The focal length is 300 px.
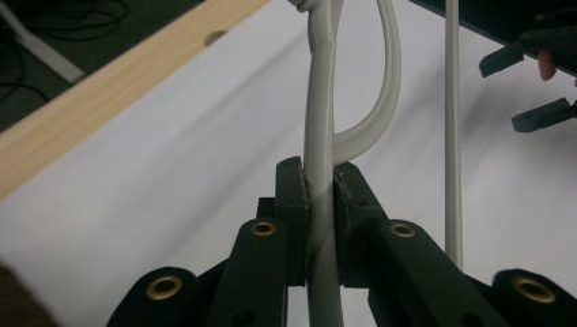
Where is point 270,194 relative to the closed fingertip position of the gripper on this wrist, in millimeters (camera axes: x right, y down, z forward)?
(-29, 24, 193)

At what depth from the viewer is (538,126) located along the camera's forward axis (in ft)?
0.884

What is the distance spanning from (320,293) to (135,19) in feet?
5.551

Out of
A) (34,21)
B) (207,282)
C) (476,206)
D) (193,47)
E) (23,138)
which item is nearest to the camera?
(207,282)

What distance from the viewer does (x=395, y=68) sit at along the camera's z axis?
12.6 centimetres

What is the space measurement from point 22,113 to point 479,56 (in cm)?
147.9

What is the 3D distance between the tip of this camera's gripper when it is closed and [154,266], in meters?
0.223

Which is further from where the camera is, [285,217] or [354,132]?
[354,132]

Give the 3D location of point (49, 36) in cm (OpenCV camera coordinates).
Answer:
(-108.6, -58.0, 133.2)

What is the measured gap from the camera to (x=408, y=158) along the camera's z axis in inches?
13.25

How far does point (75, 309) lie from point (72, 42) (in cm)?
148.8

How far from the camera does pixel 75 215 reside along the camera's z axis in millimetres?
288

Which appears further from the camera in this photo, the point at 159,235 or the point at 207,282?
the point at 159,235

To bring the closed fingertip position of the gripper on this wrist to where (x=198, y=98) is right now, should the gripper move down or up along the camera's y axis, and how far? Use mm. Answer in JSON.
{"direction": "up", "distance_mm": 87}

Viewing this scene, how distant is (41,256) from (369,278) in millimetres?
320

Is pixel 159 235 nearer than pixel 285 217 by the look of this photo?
No

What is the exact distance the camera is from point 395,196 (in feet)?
1.030

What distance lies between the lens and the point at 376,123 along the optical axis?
107 millimetres

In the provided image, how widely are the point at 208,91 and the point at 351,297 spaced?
28.0cm

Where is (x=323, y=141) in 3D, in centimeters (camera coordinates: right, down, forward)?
(1.2, -0.8, 9.9)

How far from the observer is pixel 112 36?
1.356 metres

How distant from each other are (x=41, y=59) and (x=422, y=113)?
1.540 meters

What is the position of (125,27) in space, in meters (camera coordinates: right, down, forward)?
(-0.769, -0.641, 1.385)

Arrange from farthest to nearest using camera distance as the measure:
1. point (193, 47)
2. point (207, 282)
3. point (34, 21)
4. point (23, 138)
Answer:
point (34, 21) → point (193, 47) → point (23, 138) → point (207, 282)

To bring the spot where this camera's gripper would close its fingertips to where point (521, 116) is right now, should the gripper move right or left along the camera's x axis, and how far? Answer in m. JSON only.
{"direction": "right", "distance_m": 0.207}

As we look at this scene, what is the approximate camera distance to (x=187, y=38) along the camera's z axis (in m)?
0.432

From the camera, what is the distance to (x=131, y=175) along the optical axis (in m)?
0.310
